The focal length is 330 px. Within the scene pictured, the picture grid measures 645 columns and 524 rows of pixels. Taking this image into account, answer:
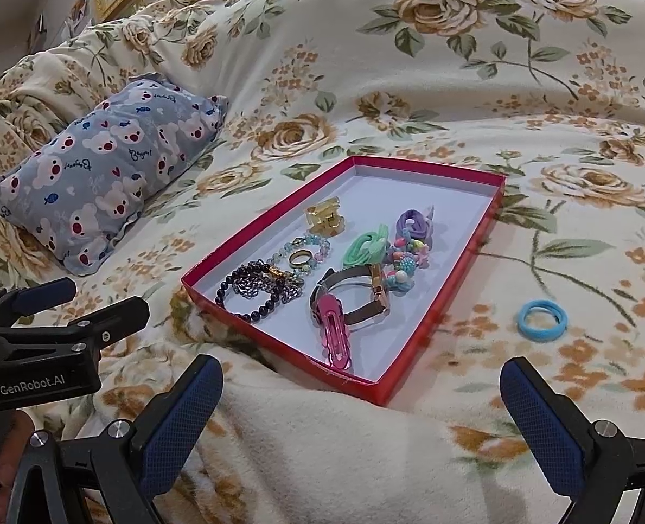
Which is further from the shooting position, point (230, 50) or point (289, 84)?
point (230, 50)

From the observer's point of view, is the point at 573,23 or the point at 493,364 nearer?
the point at 493,364

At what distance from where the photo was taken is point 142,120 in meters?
0.61

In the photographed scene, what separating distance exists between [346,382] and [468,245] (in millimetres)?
147

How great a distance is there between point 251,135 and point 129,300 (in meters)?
0.61

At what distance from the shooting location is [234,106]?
74.3 cm

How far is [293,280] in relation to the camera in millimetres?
293

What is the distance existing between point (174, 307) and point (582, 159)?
0.56m

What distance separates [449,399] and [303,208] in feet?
0.94

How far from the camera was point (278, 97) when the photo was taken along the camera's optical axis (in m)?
0.66

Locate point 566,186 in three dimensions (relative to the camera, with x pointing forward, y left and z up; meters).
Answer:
(0.316, -0.290, 0.093)

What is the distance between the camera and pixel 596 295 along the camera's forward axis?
189mm

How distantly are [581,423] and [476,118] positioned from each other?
1.982 ft

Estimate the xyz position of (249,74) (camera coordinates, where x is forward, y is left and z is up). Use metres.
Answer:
(0.693, 0.185, 0.444)

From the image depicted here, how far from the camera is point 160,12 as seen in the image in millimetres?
854

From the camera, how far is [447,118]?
553mm

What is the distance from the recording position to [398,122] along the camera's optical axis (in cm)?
58.5

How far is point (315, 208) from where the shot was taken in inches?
13.78

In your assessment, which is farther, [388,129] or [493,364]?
[388,129]

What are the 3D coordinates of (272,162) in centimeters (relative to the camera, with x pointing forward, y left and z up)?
(62.6, 10.0, 19.2)

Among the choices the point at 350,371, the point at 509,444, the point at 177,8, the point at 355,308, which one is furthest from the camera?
the point at 177,8

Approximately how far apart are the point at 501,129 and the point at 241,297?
0.49 meters

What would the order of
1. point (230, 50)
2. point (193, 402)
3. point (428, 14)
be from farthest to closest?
point (230, 50) → point (428, 14) → point (193, 402)
